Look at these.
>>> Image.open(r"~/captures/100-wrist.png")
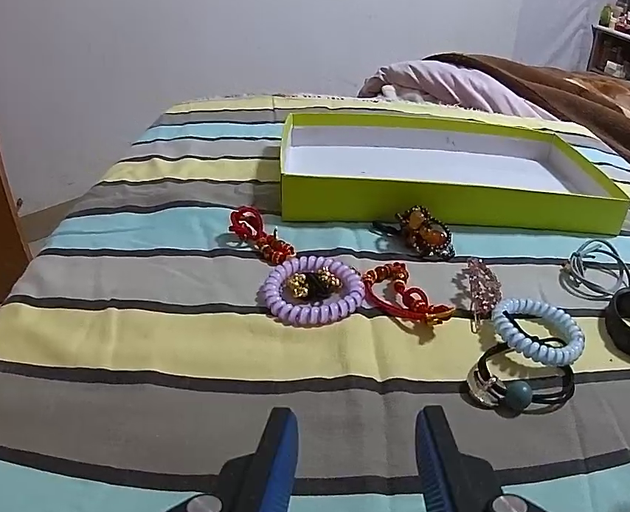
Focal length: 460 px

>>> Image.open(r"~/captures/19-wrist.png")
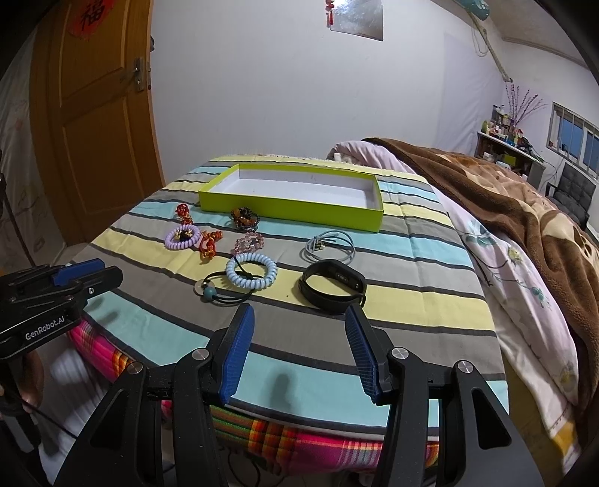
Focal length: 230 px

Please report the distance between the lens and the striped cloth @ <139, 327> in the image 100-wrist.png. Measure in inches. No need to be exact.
9 inches, roughly.

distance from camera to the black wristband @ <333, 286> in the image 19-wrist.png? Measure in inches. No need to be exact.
It's about 9 inches away.

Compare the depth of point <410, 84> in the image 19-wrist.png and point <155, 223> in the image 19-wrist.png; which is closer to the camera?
Point <155, 223> in the image 19-wrist.png, by the look of it.

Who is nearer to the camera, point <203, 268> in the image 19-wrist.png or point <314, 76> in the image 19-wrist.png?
point <203, 268> in the image 19-wrist.png

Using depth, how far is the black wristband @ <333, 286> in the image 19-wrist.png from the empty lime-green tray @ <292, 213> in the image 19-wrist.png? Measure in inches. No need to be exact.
Roughly 5 inches.

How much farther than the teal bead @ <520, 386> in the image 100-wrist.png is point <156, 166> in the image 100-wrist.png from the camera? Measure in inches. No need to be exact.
My estimate is 8 inches.

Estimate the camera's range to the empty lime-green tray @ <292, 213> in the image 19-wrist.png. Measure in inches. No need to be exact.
13 inches.

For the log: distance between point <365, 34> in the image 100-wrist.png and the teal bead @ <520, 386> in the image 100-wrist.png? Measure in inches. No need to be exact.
I get 61 inches.

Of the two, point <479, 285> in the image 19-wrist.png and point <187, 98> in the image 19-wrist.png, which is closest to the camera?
Point <479, 285> in the image 19-wrist.png is closer.

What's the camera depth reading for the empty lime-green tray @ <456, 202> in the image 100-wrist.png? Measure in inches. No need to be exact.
The depth is 12 inches.

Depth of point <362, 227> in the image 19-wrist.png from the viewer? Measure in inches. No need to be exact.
Its depth is about 12 inches.

